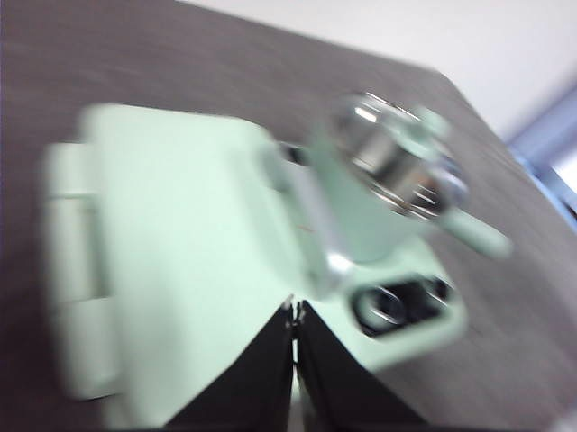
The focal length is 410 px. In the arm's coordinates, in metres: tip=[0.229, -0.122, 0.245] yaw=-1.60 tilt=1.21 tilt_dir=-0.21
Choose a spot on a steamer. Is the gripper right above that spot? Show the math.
Steamer: pixel (312, 209)
Going straight down, the gripper lands: below the picture
Error right in the picture ≈ 0.053 m
Error up in the picture ≈ 0.157 m
Picture right, in the arm's axes = (cos(yaw), sin(yaw)) = (cos(-1.60), sin(-1.60)) = (-0.029, -1.000)
Picture up, in the arm's axes = (-sin(yaw), cos(yaw)) = (1.000, -0.029)
Move = error right * picture right + error up * picture up = 0.053 * (-0.029, -1.000) + 0.157 * (1.000, -0.029) = (0.155, -0.058) m
New position = tip + move = (0.229, -0.122) + (0.155, -0.058) = (0.384, -0.180) m
Length of the move = sqrt(0.155^2 + (-0.058)^2) = 0.165 m
Lined up (within 0.02 m)? 0.165 >= 0.02, so no
